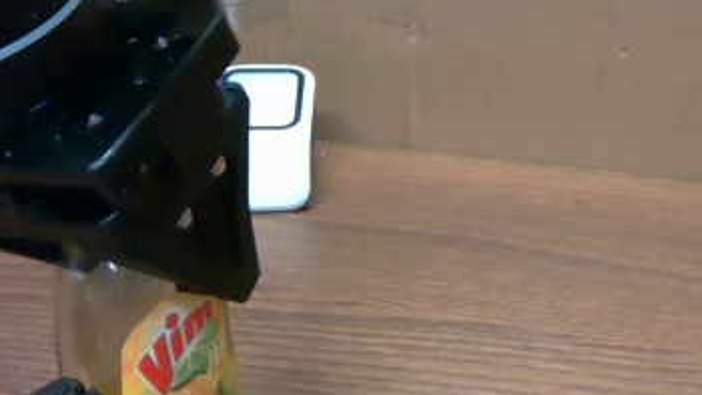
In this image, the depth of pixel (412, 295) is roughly 432 millimetres.
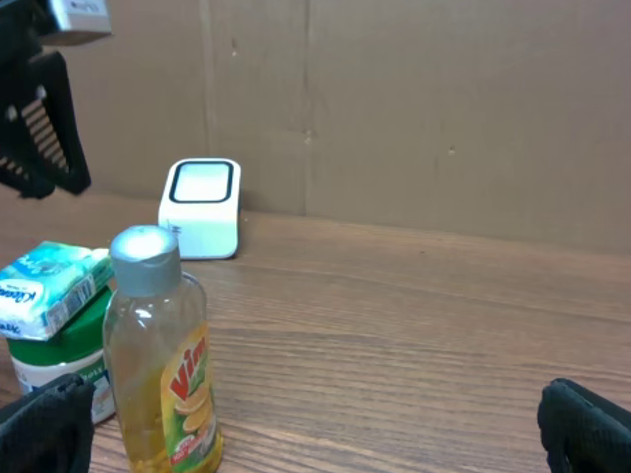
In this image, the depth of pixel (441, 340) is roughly 402 millimetres.
